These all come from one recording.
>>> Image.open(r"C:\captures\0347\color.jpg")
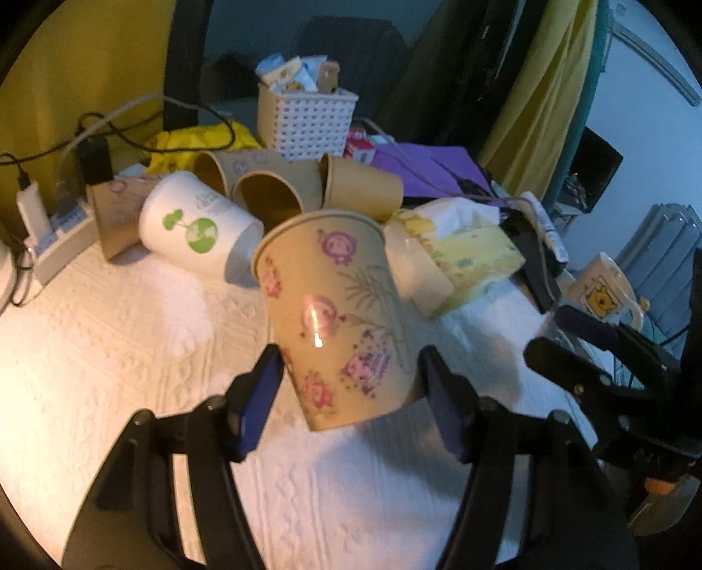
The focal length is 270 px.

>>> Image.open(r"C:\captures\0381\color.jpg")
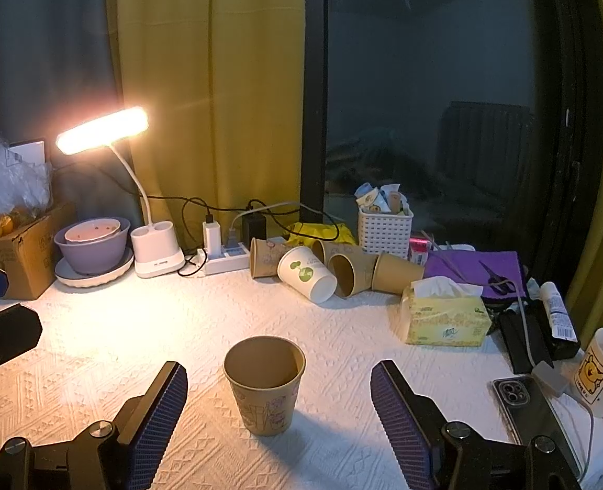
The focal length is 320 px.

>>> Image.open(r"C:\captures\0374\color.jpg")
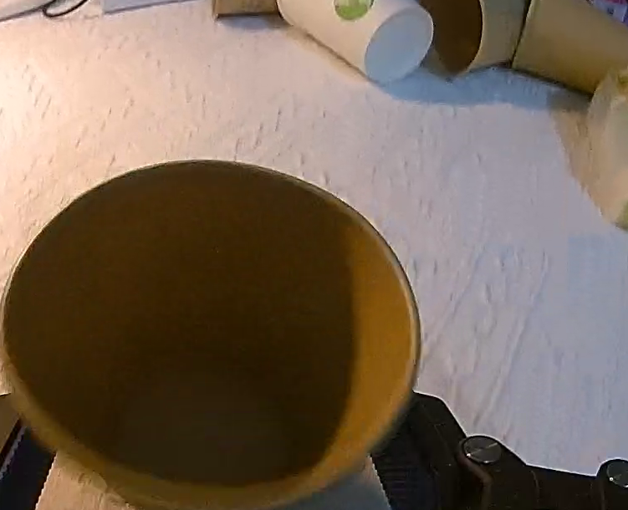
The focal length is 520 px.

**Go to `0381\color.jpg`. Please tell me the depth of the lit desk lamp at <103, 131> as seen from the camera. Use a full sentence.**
The range from the camera to the lit desk lamp at <103, 131> is 39 centimetres.

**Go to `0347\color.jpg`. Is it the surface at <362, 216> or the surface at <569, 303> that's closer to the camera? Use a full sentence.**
Of the surface at <362, 216> and the surface at <569, 303>, nearest the camera position is the surface at <362, 216>.

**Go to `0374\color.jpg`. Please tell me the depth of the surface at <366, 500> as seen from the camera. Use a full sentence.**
The distance between the lens and the surface at <366, 500> is 14 centimetres.

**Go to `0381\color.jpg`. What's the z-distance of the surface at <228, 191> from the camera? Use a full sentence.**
Seen from the camera, the surface at <228, 191> lies at a depth of 61 centimetres.

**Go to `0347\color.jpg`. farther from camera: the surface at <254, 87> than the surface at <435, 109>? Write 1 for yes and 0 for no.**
0

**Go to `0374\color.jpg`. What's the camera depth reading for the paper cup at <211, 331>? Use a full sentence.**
In camera coordinates, the paper cup at <211, 331> has a depth of 14 centimetres.

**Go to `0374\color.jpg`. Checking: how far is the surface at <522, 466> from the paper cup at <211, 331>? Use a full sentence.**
Taking depth into account, the surface at <522, 466> and the paper cup at <211, 331> are 9 centimetres apart.

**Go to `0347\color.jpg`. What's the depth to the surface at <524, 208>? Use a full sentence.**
From where the picture was taken, the surface at <524, 208> is about 32 centimetres away.

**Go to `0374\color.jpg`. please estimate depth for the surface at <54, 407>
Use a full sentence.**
The scene depth at the surface at <54, 407> is 9 centimetres.

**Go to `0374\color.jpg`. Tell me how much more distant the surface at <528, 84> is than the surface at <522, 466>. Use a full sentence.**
Subtracting the depth of the surface at <522, 466> from that of the surface at <528, 84> gives 23 centimetres.

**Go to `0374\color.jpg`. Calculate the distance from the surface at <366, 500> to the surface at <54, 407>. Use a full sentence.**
The direct distance between the surface at <366, 500> and the surface at <54, 407> works out to 10 centimetres.

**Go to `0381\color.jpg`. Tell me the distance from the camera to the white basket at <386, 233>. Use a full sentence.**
The depth of the white basket at <386, 233> is 58 centimetres.

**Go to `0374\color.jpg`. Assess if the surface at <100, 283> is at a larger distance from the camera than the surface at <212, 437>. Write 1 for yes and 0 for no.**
0

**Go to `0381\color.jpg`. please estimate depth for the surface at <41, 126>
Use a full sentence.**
From the lens, the surface at <41, 126> is about 50 centimetres away.

